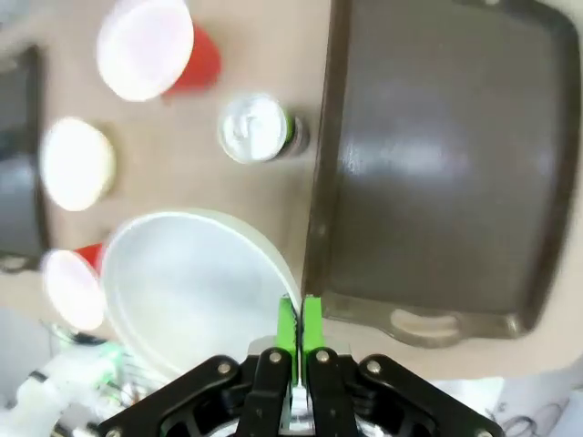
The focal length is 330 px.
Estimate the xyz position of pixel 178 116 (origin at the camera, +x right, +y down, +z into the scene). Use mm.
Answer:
(-132, -126, 352)

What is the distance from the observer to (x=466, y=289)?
0.34 m

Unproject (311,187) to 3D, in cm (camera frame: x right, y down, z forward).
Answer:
(2.0, -4.0, 34.5)

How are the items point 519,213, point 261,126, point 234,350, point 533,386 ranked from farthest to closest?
point 533,386 → point 519,213 → point 261,126 → point 234,350

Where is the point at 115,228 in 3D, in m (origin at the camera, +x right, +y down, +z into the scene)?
(-0.242, 0.004, 0.407)

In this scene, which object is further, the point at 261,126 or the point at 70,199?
the point at 70,199

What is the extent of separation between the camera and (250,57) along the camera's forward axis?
1.055 ft

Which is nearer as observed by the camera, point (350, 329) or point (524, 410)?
point (350, 329)

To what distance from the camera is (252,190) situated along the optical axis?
0.36 m

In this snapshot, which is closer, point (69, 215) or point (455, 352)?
point (455, 352)

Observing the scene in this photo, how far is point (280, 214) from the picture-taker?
1.176ft

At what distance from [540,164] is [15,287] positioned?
35.20 inches

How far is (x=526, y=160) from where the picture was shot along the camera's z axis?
0.29 metres

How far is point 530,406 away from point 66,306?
203.7 cm

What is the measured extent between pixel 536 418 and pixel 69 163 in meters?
2.25

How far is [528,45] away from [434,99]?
0.14 m

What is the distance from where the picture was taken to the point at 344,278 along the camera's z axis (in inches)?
14.17

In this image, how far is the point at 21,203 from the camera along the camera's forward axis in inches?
17.20

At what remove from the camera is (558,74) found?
254mm

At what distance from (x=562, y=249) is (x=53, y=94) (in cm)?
70.6

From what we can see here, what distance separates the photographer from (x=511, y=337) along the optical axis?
0.32m

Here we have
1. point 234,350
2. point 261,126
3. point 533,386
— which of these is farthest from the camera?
point 533,386

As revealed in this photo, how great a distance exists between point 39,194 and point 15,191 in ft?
0.27
